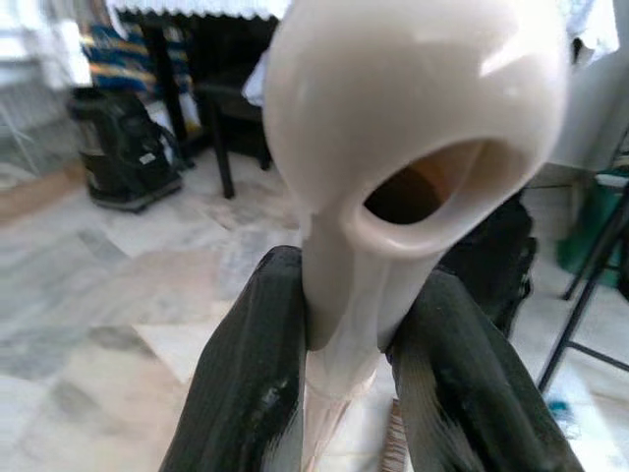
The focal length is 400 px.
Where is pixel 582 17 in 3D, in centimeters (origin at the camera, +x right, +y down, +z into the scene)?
(51.6, -42.7, 78.6)

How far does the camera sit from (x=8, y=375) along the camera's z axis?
94.9 cm

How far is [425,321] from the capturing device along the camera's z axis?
6.8cm

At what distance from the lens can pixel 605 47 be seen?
0.812 metres

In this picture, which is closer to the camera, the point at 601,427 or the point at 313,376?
the point at 313,376

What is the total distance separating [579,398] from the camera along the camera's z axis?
0.895 meters

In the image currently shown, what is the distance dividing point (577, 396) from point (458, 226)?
3.511 ft

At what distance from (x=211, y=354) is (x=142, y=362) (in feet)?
3.366

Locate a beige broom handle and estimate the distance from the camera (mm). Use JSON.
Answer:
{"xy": [413, 129], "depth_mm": 55}

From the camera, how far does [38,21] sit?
132.0cm

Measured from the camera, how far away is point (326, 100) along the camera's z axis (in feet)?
0.199

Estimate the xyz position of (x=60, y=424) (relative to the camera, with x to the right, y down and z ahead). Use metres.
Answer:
(-0.560, 0.410, 0.863)

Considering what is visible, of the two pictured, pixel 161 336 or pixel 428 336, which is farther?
pixel 161 336

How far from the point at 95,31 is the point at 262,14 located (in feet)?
2.044

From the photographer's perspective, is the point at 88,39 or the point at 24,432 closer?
the point at 24,432

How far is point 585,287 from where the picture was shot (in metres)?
0.781

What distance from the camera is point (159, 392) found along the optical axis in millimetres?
909

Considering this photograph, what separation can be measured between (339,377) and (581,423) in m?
1.011
